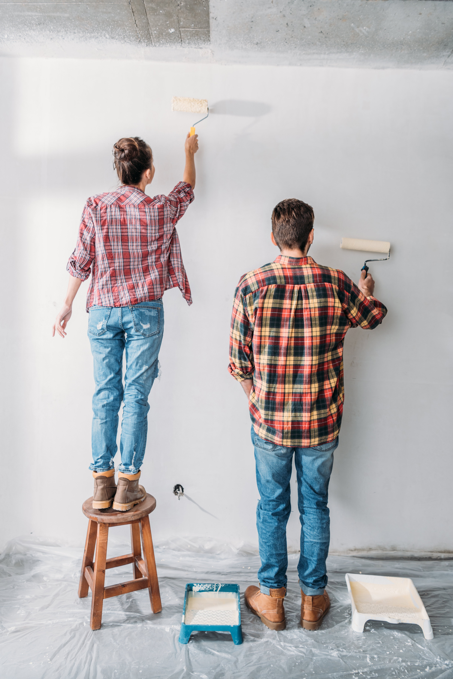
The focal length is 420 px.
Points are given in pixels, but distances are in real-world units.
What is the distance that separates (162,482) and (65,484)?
468mm

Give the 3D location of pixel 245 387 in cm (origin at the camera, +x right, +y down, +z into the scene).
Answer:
(7, 19, 162)

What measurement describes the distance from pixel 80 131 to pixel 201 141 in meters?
0.56

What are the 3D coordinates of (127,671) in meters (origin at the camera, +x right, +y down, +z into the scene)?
(-0.33, 1.09, 1.38)

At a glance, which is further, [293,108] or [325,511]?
[293,108]

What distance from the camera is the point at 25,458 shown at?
6.62 ft

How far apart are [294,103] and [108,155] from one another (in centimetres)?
89

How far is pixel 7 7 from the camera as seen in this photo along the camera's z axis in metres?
1.65

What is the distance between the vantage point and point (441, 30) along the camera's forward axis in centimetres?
168

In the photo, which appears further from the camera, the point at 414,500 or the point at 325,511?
the point at 414,500

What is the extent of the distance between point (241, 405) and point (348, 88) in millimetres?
1544

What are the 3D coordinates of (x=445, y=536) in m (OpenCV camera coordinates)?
(1.05, 0.95, 2.03)

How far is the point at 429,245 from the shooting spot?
6.45ft

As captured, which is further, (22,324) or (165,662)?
(22,324)

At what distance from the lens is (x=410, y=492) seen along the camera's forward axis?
6.63 ft

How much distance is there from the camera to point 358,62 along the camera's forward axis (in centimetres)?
189

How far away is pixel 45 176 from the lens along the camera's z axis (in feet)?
6.38

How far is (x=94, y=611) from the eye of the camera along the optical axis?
1544 mm

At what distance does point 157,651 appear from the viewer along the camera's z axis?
1462mm

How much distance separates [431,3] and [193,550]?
8.05ft

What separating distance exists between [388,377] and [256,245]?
2.90ft
